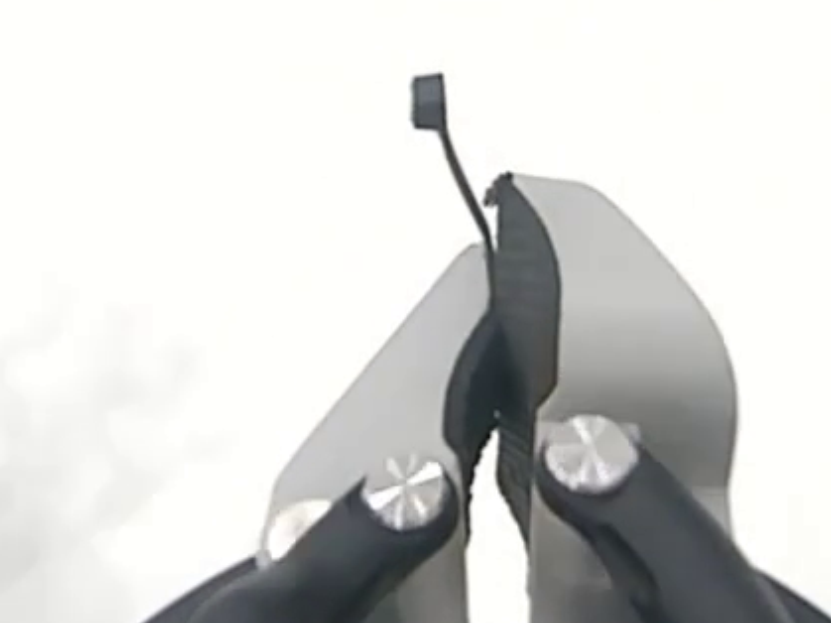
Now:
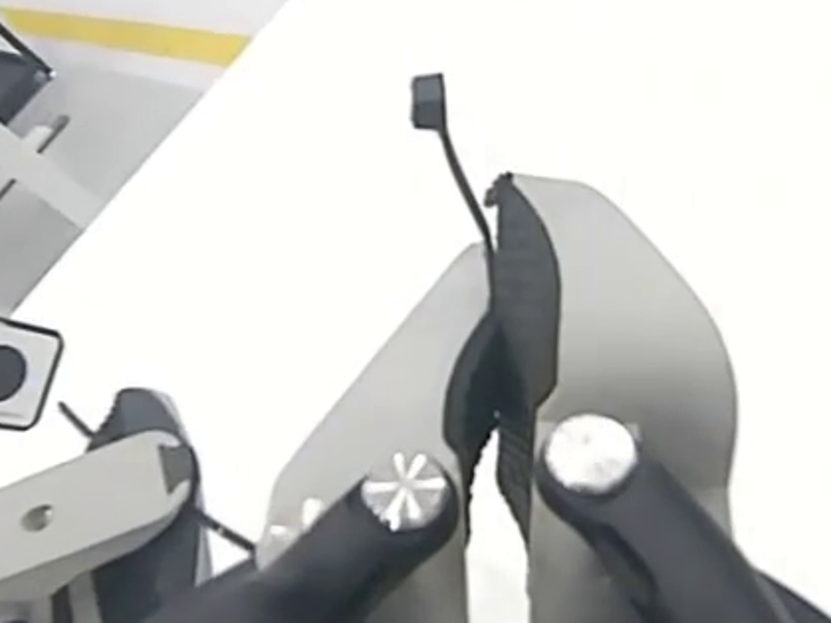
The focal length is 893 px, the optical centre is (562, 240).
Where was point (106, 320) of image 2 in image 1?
out of view
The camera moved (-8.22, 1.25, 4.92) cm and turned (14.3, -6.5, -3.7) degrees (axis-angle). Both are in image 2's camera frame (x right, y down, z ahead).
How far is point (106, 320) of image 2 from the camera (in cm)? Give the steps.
In image 1: out of view, so can't triangulate
Depth: about 53.4 cm
